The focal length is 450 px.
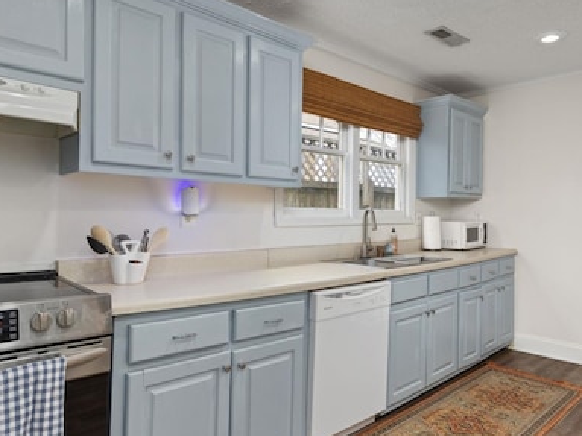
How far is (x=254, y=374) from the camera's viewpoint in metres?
2.04

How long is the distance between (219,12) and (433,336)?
2384 millimetres

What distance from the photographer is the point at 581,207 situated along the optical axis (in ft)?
12.2

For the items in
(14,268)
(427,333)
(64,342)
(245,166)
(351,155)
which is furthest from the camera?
(351,155)

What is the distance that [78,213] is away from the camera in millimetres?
2208

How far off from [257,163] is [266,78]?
469 mm

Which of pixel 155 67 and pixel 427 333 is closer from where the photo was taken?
pixel 155 67

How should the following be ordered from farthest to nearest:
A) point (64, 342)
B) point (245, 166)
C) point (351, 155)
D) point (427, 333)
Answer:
point (351, 155) > point (427, 333) > point (245, 166) > point (64, 342)

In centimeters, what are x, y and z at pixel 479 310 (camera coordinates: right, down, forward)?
(153, 75, 354)

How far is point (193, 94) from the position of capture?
2181 millimetres

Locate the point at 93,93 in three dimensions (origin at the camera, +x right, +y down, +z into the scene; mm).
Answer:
(-788, -503, 1890)

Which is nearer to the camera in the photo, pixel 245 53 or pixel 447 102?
pixel 245 53

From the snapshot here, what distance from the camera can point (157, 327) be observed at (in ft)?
5.73

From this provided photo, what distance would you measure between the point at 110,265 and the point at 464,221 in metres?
3.37

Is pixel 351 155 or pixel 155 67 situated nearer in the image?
pixel 155 67

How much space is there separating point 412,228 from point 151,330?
2850 mm

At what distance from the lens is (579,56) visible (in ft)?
11.0

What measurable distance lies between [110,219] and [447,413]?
230 centimetres

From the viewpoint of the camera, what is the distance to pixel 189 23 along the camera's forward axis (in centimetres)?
215

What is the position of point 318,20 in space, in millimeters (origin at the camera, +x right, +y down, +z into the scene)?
(184, -1266, 2897)

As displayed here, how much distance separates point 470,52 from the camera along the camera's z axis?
3.36 meters

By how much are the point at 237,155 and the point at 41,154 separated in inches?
34.5

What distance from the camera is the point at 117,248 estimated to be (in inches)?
87.6
